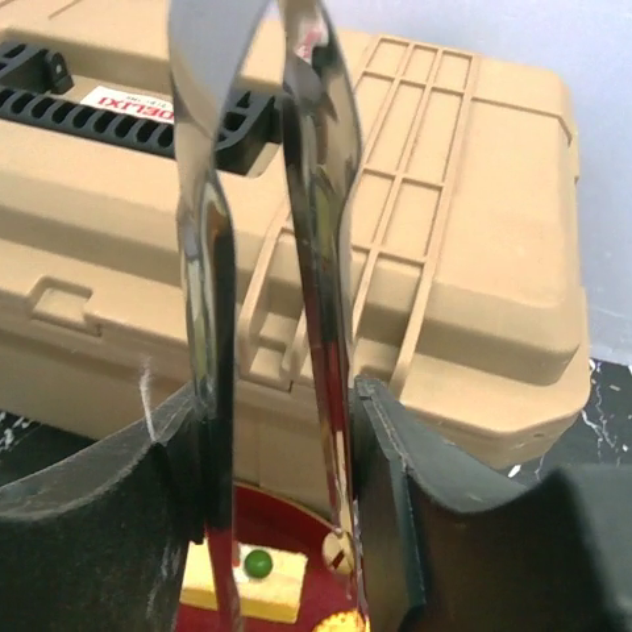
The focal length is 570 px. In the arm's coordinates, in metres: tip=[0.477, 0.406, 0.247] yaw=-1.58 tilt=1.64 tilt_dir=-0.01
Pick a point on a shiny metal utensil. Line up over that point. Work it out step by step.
Shiny metal utensil: pixel (320, 105)
Going straight down, the gripper lands at: (281, 389)
Gap right in the picture ≈ 0.005 m
Gap up in the picture ≈ -0.004 m
Picture right, in the arm's axes = (cos(yaw), sin(yaw)) = (cos(-1.58), sin(-1.58)) = (-0.009, -1.000)
Picture up, in the arm's axes = (-sin(yaw), cos(yaw)) = (1.000, -0.009)
Move = gap right × picture right + gap up × picture up = 0.005 × (-0.009, -1.000) + (-0.004) × (1.000, -0.009) = (-0.004, -0.005) m
New position = tip + move = (0.477, 0.406) + (-0.004, -0.005) = (0.473, 0.401) m
Length of the move = √((-0.004)² + (-0.005)²) = 0.006 m
Lined up before moving (within 0.02 m)? 0.006 < 0.02, so yes
